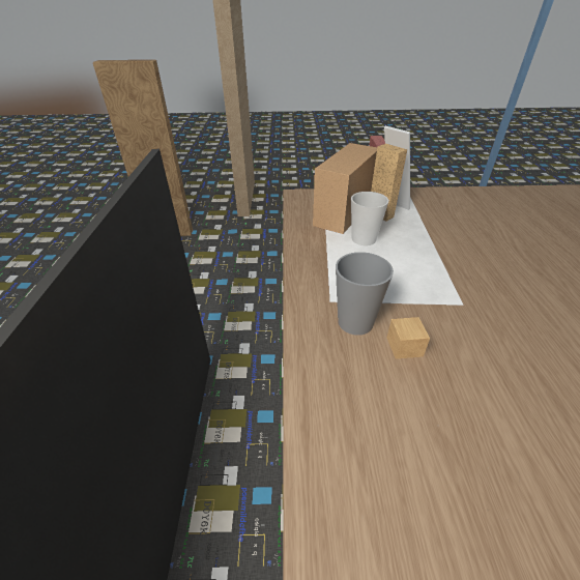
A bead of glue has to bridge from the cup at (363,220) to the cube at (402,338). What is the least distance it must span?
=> 10.3 inches.
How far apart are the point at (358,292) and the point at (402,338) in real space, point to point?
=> 3.6 inches.
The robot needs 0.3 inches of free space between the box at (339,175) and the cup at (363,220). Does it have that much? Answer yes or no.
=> Yes.
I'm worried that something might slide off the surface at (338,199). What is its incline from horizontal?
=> 90°.
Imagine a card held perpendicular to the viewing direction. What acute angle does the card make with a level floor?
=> 50°.
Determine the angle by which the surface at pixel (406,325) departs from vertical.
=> 90°.
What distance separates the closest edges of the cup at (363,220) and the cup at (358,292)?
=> 7.4 inches.
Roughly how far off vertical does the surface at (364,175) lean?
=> 0°.
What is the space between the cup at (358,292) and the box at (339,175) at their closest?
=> 9.5 inches.
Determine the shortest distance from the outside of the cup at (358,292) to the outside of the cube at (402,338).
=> 0.9 inches.
